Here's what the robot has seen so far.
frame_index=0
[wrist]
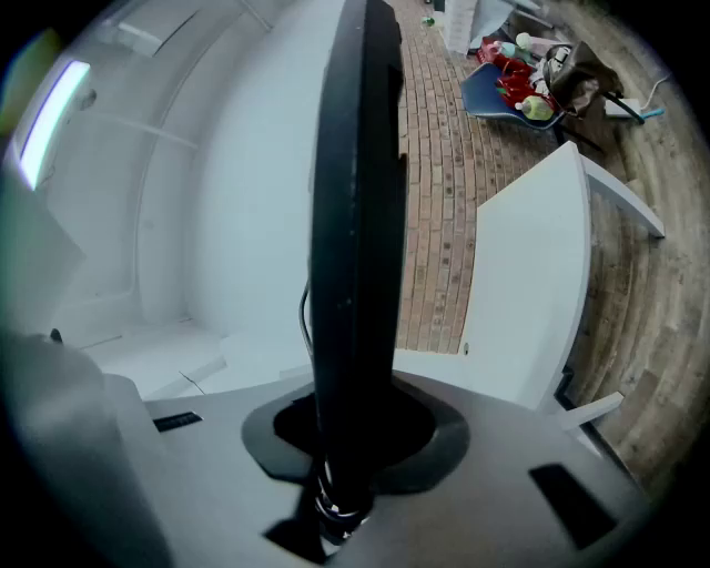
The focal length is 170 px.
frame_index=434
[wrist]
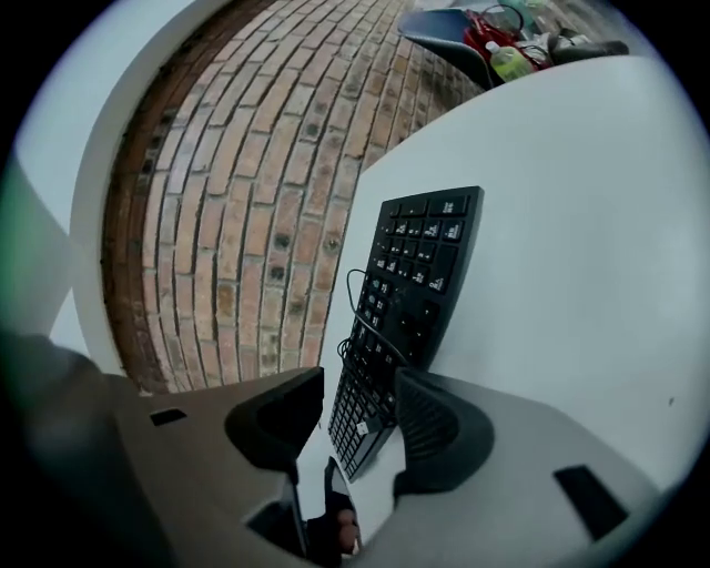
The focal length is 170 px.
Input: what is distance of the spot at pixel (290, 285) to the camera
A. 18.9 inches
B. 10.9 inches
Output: A
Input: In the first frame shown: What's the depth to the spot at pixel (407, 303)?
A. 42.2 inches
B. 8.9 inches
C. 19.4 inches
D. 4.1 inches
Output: A
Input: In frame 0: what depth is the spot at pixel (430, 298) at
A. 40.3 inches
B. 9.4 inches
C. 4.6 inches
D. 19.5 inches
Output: A
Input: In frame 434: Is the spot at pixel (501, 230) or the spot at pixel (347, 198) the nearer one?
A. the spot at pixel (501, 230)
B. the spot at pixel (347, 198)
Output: A
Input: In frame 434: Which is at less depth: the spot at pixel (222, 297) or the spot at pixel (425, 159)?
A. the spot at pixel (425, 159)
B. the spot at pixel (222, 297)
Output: A
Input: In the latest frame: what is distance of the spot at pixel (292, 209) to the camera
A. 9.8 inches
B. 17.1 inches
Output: B
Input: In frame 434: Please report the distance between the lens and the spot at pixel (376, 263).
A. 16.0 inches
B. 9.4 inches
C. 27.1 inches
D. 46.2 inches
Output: B
